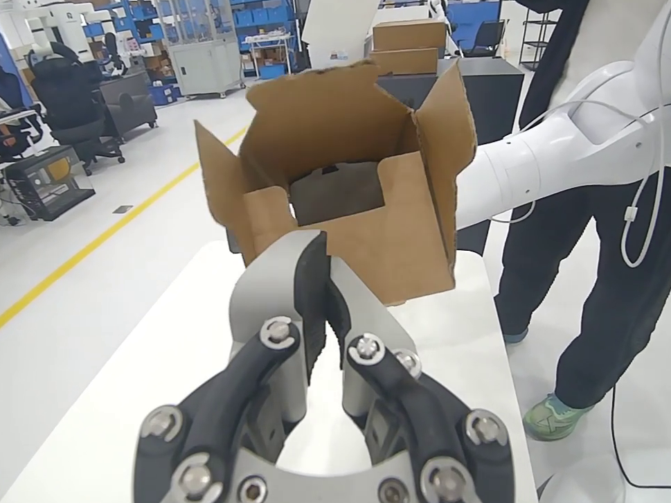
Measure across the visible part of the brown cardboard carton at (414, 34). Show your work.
True size: about 21.3 cm
Endpoints: (373, 37), (446, 33)
Size in pixels = sqrt((446 - 373)^2 + (37 - 33)^2) = 73 px
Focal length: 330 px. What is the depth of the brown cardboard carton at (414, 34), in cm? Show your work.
Distance from the camera = focal length * true size / size in pixels = 330 * 21.3 / 73 = 96.3 cm
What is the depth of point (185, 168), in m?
3.025
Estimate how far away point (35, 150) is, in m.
3.057
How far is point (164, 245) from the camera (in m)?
2.004
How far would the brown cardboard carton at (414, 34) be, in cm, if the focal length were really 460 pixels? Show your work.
Distance from the camera = focal length * true size / size in pixels = 460 * 21.3 / 73 = 134.2 cm
